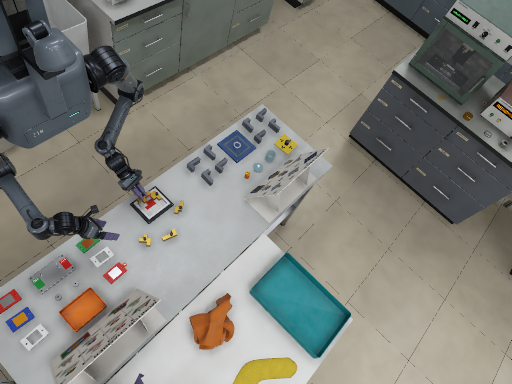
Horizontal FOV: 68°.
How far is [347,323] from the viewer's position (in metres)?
1.81

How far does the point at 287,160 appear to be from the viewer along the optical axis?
7.124 ft

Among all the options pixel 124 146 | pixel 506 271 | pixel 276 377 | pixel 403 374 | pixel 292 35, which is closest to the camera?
pixel 276 377

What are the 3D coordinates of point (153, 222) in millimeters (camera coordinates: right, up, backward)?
(-495, -147, -1827)

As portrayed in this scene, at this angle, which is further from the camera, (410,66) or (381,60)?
(381,60)

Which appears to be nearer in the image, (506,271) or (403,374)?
(403,374)

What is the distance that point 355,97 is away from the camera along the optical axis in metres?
3.82

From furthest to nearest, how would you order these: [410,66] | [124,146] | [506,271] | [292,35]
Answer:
[292,35] > [506,271] > [124,146] > [410,66]

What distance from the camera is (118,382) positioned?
4.879 feet

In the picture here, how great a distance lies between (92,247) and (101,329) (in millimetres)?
394

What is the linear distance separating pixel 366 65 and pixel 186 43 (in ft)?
6.67

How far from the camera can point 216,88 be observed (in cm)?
346.3

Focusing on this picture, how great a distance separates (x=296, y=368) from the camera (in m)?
1.66

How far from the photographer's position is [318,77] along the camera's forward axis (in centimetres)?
383.8

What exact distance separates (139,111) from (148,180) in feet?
2.18

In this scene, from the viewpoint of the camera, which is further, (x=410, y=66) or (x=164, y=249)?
(x=410, y=66)

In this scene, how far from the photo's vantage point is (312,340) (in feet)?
5.67

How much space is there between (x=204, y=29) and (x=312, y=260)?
207.6cm

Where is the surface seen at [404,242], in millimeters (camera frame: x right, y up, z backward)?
(1228, -418, -3131)

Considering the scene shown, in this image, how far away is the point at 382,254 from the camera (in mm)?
3030

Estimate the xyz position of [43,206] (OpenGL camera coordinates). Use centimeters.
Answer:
(-146.2, -10.0, -260.6)

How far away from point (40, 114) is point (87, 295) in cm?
79.2

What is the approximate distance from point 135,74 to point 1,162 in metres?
1.75
